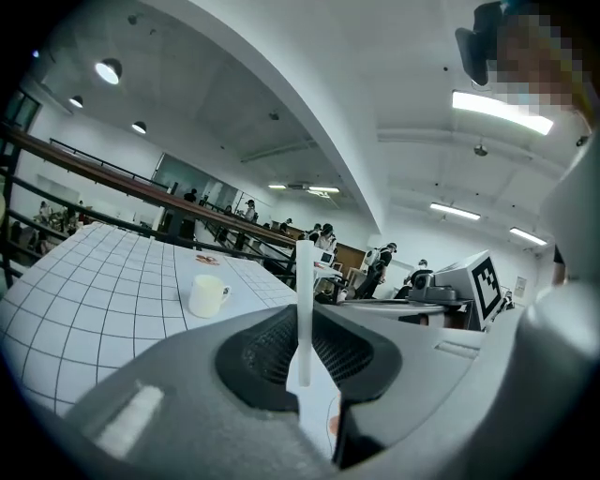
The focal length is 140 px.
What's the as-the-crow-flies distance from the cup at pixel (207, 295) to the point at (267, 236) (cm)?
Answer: 85.1 centimetres
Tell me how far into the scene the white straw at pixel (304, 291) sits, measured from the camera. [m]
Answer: 0.085 metres
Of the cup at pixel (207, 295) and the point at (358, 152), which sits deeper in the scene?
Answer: the point at (358, 152)
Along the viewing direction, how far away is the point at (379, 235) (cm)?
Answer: 394.7 centimetres
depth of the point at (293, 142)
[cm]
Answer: 285.5 centimetres
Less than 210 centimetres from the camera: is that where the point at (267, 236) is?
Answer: yep
